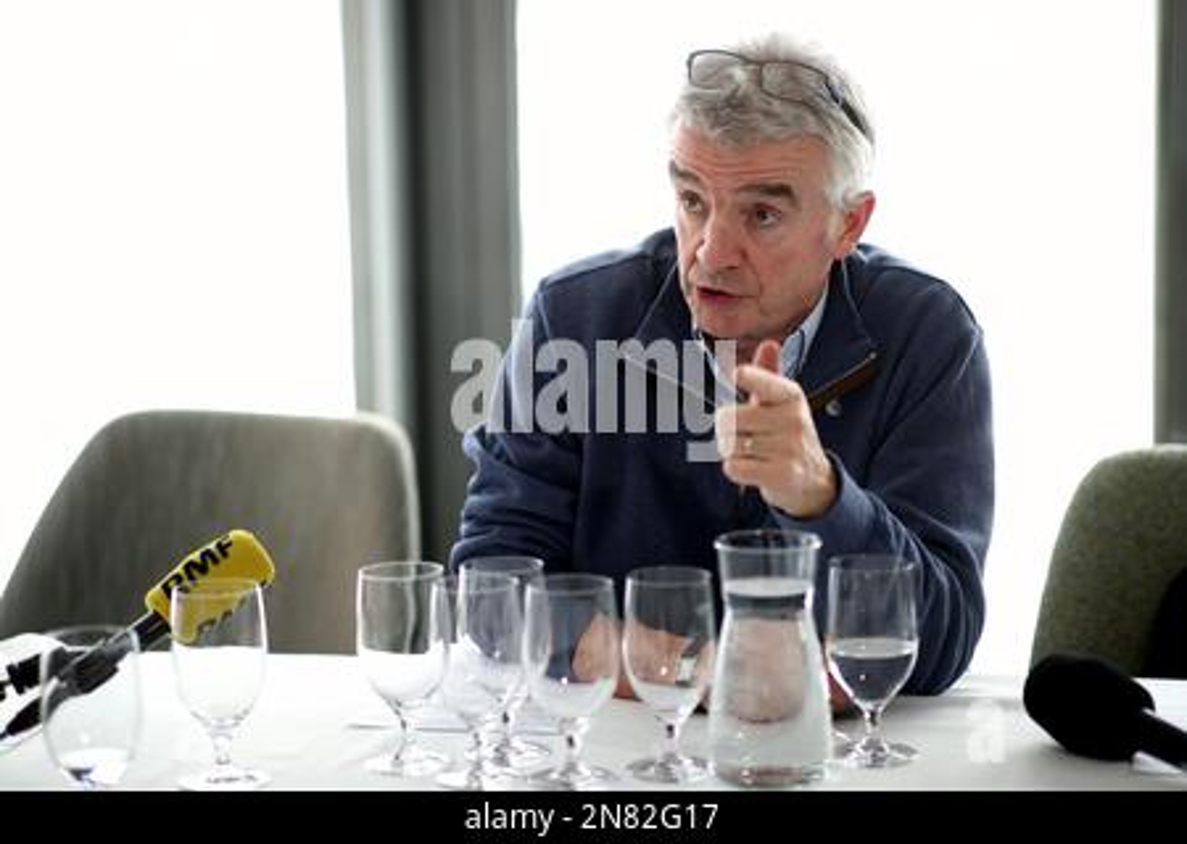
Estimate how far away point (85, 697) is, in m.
2.912
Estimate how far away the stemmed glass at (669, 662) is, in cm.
292.9
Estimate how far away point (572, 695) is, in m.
2.929
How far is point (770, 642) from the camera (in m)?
2.934
